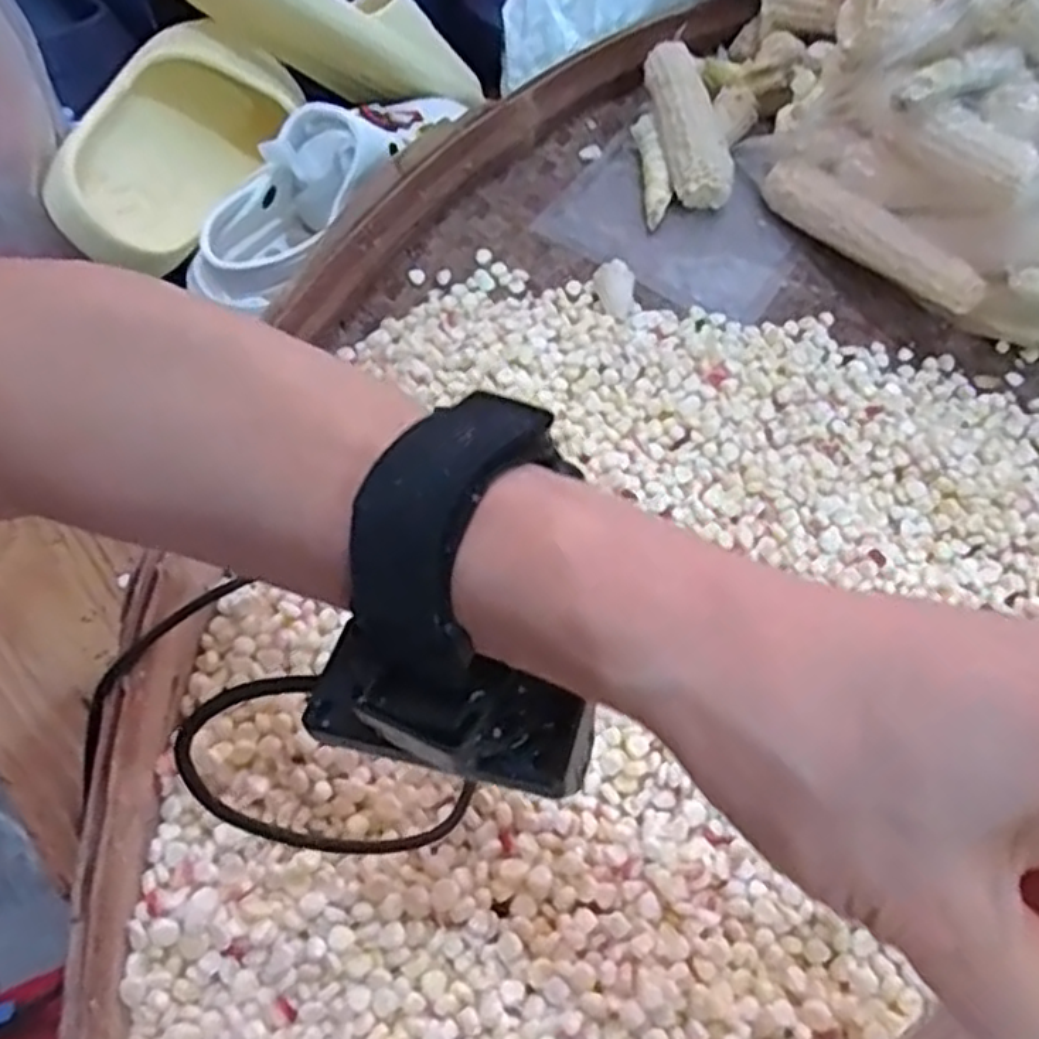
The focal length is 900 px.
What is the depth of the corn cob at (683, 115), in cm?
59.7
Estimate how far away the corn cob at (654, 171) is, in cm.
60.3
